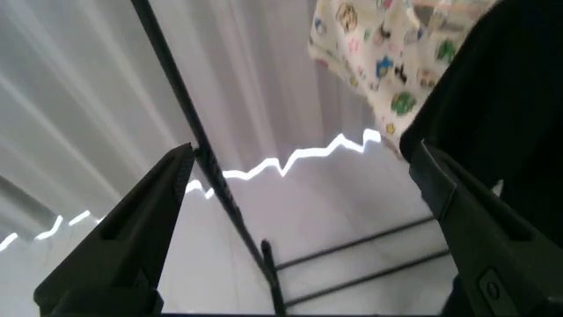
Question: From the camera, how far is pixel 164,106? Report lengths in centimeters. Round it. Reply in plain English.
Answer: Around 113 cm.

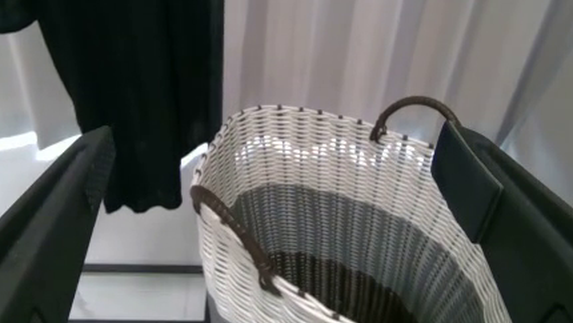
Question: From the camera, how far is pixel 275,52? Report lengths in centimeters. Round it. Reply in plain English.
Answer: Around 126 cm.

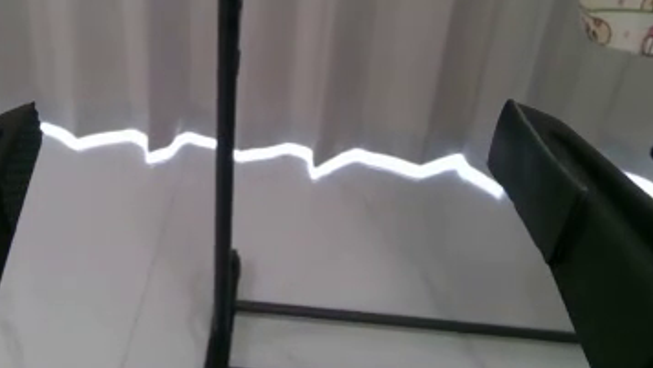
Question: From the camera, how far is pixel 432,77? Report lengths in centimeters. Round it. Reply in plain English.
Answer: Around 141 cm.

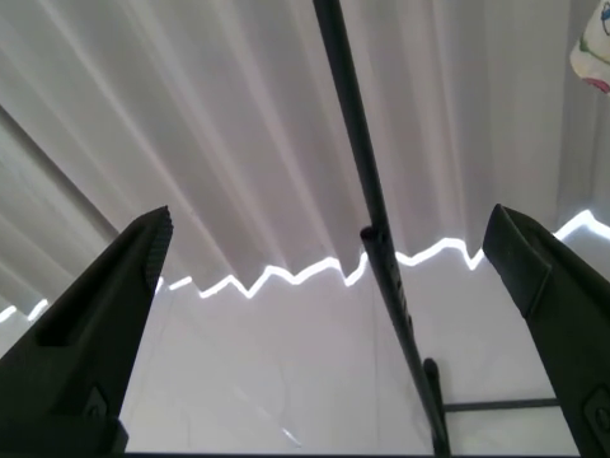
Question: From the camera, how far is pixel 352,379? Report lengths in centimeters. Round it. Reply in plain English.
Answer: Around 115 cm.

